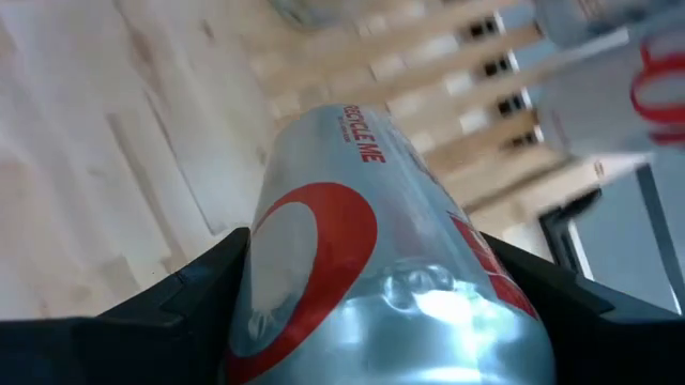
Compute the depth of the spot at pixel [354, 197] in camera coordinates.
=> about 3.0 in
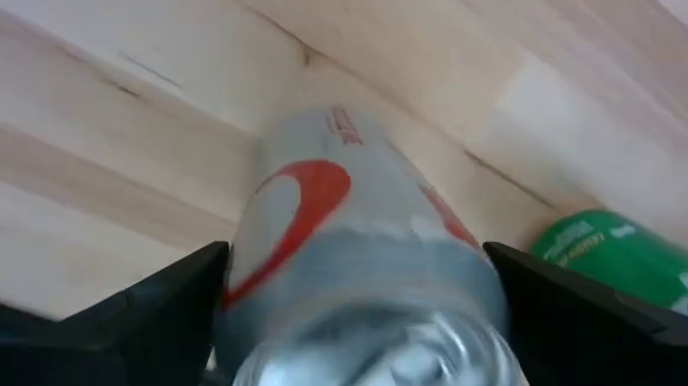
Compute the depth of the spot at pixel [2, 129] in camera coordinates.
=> about 6.1 in
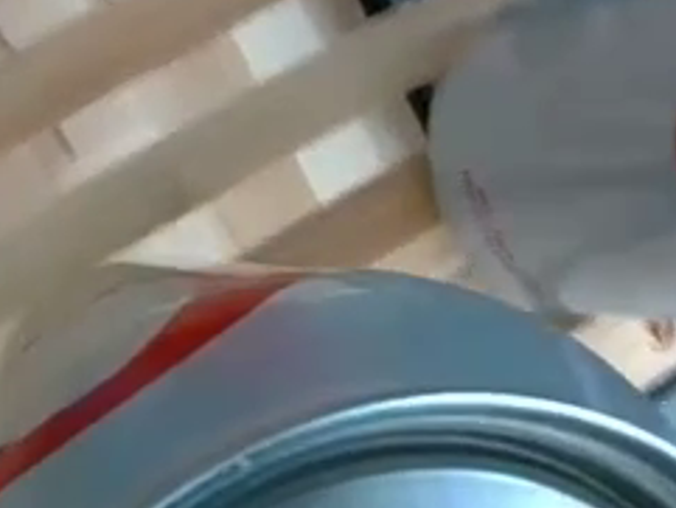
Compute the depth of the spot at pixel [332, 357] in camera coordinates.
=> about 2.7 in
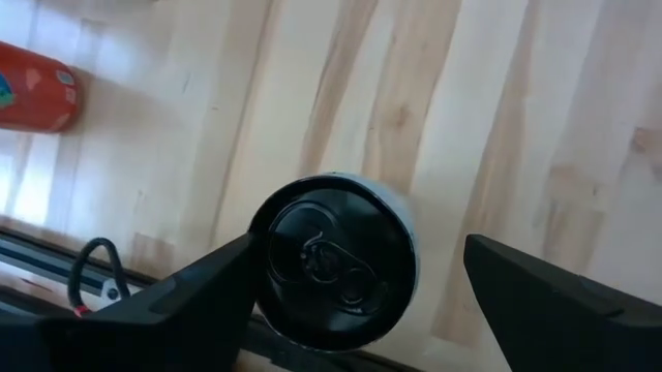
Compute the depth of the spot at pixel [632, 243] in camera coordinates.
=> about 8.9 in
